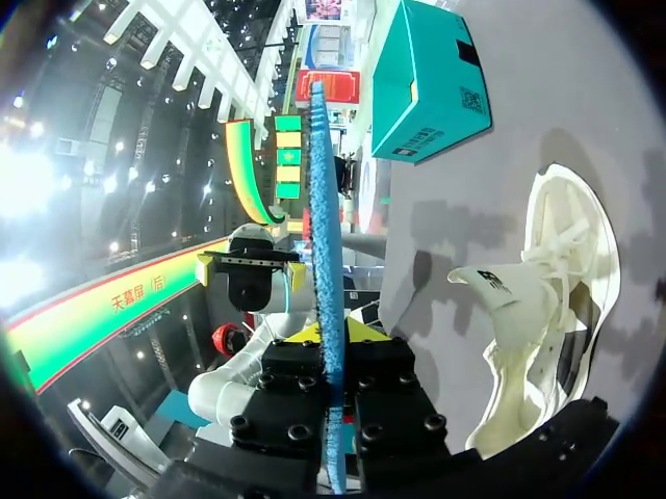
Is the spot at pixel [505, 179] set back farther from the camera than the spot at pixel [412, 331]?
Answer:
no
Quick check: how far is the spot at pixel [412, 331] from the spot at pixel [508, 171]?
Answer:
approximately 19.3 inches
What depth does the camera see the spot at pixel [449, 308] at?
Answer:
approximately 15.6 inches
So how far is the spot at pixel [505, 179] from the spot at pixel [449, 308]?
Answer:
approximately 10.8 inches
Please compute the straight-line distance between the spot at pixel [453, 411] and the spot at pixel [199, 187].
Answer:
approximately 290.5 inches
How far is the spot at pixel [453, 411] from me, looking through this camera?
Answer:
approximately 11.1 inches
